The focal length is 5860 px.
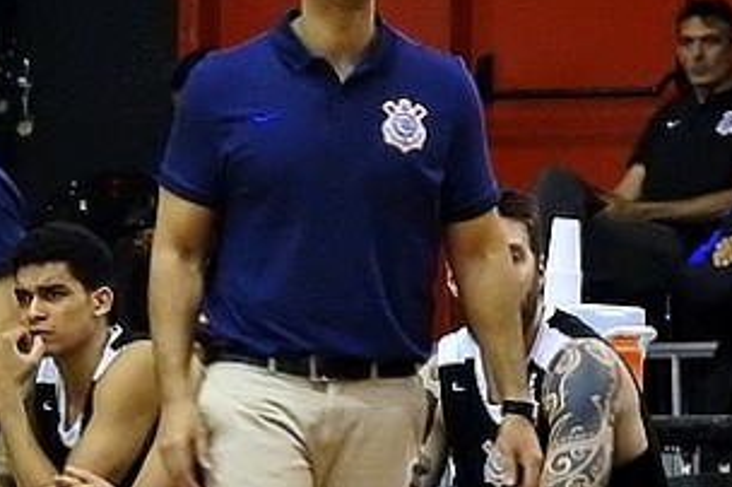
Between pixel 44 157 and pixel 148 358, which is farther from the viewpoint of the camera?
pixel 44 157

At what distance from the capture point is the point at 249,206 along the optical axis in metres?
13.6

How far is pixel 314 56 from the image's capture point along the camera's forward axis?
1370 cm

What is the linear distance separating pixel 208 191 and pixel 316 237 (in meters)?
0.34

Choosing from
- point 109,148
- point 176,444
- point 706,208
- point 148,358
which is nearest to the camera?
point 176,444

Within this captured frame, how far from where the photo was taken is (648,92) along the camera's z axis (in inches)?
935

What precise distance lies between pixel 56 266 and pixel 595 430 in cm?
184

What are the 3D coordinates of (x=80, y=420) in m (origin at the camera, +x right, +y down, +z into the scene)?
(-0.80, 0.50, 16.43)

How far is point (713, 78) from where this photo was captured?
22.1 metres

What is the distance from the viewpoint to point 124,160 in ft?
82.9

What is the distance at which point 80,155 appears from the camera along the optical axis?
83.1 feet

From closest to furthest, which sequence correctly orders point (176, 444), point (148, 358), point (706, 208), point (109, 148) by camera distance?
point (176, 444) < point (148, 358) < point (706, 208) < point (109, 148)

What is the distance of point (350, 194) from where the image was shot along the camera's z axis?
1348cm

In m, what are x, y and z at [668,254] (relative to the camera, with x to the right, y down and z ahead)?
(1.07, 0.04, 20.69)

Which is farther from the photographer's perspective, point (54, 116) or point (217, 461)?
point (54, 116)

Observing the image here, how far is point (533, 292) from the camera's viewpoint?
15623 millimetres

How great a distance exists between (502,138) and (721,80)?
7.58 ft

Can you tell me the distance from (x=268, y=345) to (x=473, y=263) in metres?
0.67

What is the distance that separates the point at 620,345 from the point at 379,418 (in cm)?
432

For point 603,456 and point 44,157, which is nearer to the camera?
point 603,456

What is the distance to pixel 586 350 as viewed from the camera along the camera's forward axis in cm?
1544

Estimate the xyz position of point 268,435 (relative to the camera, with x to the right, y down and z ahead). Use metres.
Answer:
(-0.22, 0.44, 13.43)

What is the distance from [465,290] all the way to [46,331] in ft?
8.18
